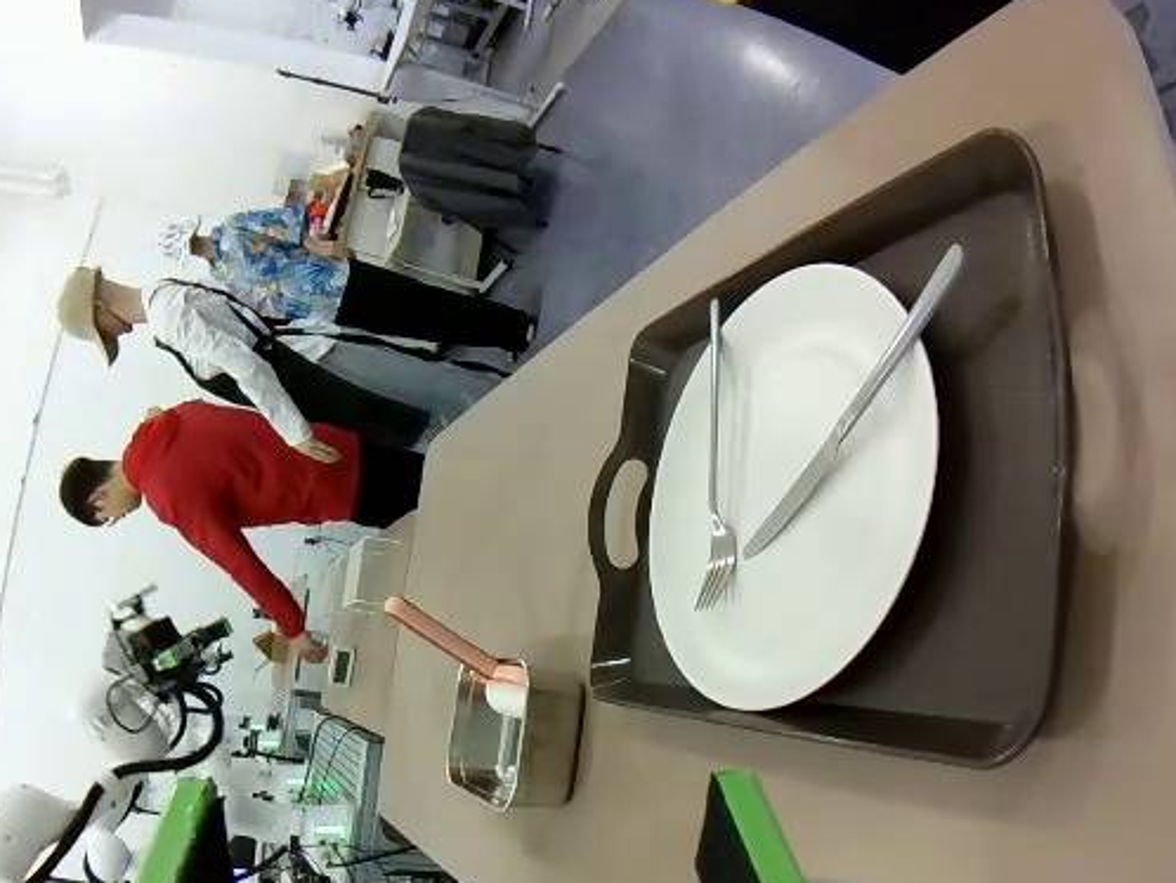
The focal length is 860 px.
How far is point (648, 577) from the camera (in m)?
0.622
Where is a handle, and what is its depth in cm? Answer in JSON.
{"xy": [397, 607], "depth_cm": 70.4}
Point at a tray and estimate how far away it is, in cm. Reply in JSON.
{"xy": [948, 685], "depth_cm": 34.9}
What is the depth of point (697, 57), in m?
2.533
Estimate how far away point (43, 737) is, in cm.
388.1
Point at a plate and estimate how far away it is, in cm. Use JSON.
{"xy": [806, 336], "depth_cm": 46.3}
